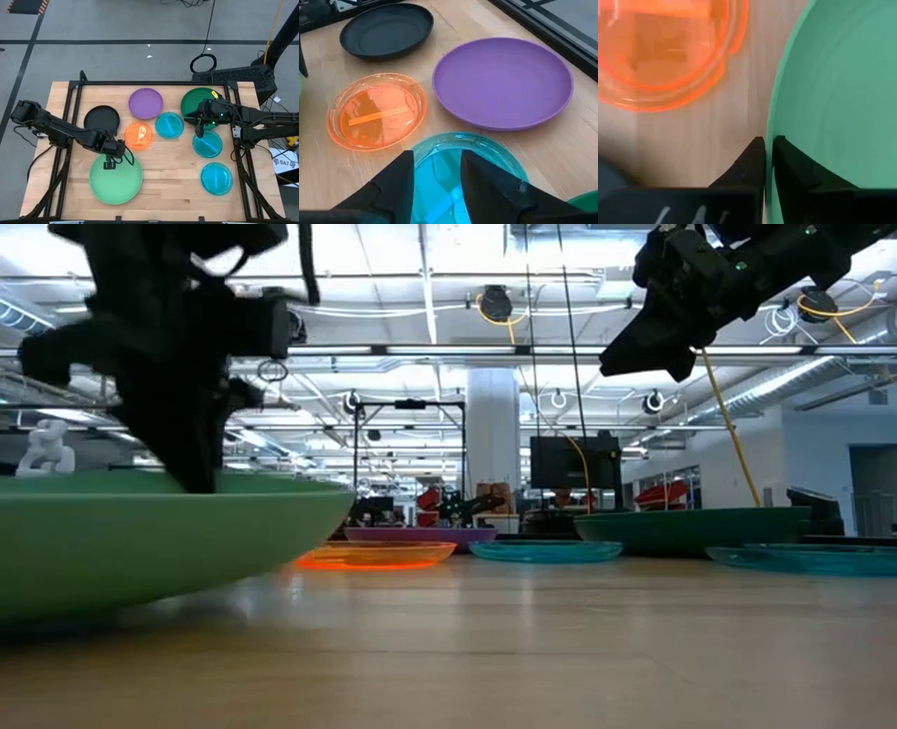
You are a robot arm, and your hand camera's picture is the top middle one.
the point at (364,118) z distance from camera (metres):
0.368
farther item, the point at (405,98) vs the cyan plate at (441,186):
point at (405,98)
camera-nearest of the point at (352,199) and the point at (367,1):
point at (352,199)
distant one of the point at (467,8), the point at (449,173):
point at (467,8)
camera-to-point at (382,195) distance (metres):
0.062
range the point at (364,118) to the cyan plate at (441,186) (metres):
0.163
